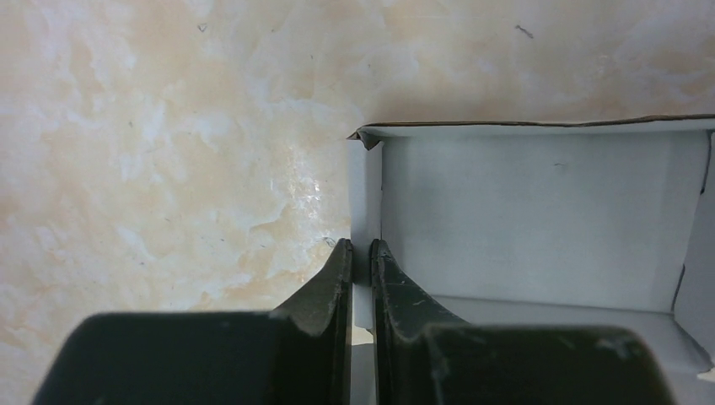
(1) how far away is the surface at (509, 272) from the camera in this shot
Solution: Its depth is about 15 cm.
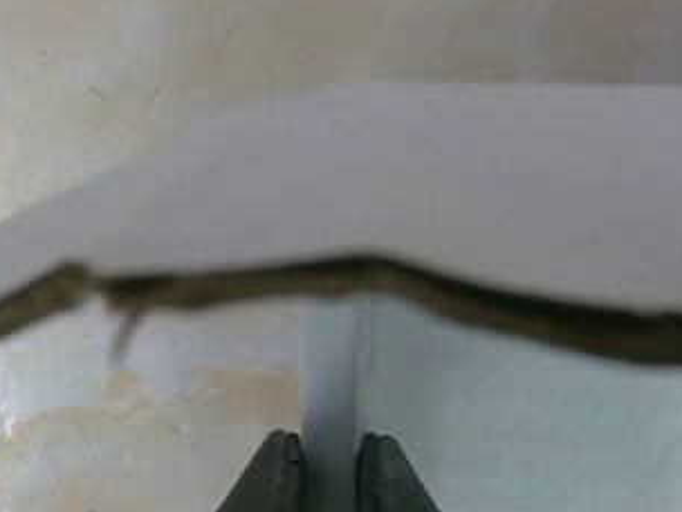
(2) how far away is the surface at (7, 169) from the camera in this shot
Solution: Its depth is about 16 cm.
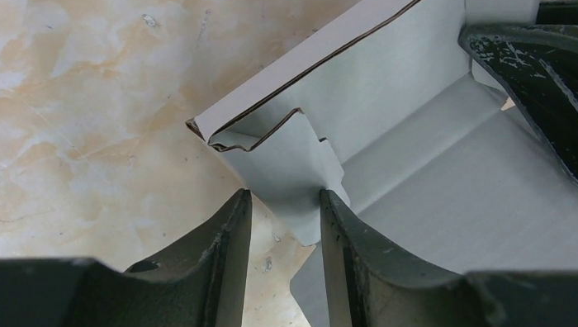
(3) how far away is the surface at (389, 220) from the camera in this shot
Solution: Its depth is about 16 cm.
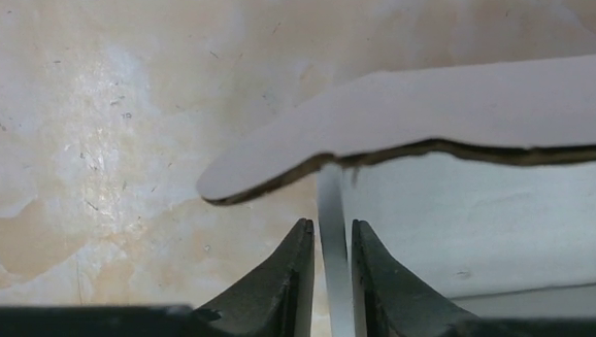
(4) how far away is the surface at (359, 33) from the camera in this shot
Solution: Its depth is about 15 cm.
